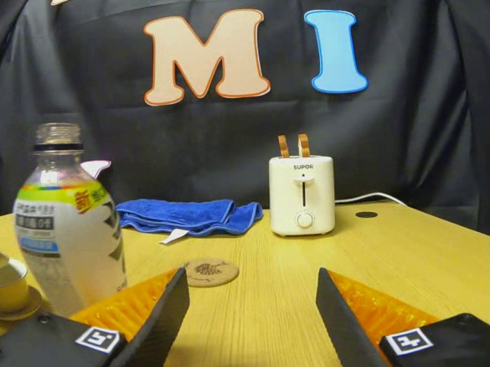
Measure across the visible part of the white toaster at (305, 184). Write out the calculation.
Actual size ≈ 12.7 cm
Edges: (268, 186), (334, 183)
Size in pixels = √((334 − 268)² + (186 − 183)²) = 66 px
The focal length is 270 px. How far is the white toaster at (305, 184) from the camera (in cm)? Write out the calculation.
Depth = focal length × actual size ÷ size in pixels = 270 × 12.7 ÷ 66 = 52.0 cm
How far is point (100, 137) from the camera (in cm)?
80.7
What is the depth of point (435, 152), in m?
0.713
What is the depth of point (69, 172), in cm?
11.6
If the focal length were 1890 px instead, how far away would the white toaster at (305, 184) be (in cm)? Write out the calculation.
Depth = focal length × actual size ÷ size in pixels = 1890 × 12.7 ÷ 66 = 363.7 cm
